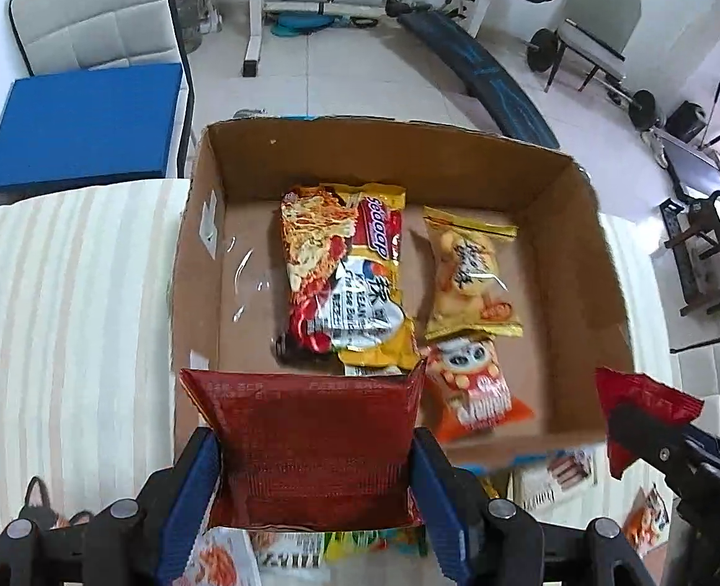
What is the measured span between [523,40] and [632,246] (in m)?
2.06

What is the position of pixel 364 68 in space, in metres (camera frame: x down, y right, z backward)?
(-1.011, 0.050, -1.502)

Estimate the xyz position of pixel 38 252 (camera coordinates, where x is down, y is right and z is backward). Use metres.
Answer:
(-0.055, -0.343, -0.301)

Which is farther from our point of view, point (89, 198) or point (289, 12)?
point (289, 12)

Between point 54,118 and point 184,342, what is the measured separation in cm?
73.9

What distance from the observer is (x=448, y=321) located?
321 millimetres

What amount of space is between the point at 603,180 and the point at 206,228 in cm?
193.3

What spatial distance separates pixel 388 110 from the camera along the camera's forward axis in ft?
4.66

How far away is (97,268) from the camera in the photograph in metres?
0.31

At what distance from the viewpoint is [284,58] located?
1460 mm

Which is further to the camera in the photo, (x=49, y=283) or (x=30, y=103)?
(x=30, y=103)

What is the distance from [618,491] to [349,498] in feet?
1.39

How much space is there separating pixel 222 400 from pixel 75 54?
99.3 centimetres

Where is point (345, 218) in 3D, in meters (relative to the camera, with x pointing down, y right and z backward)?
(-0.063, -0.012, -0.317)

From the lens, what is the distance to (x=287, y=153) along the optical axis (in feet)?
0.96

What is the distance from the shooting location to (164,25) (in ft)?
1.99

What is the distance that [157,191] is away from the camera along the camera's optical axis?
1.142ft

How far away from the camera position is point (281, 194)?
1.122 ft

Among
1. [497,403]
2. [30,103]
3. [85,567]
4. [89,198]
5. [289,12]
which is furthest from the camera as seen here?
[289,12]

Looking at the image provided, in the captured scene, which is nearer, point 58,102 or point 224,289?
point 224,289

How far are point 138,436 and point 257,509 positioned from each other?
0.24 m

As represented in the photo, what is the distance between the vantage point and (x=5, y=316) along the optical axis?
0.27m

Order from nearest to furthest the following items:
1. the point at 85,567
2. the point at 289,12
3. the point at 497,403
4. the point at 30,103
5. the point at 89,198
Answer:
1. the point at 85,567
2. the point at 497,403
3. the point at 89,198
4. the point at 30,103
5. the point at 289,12
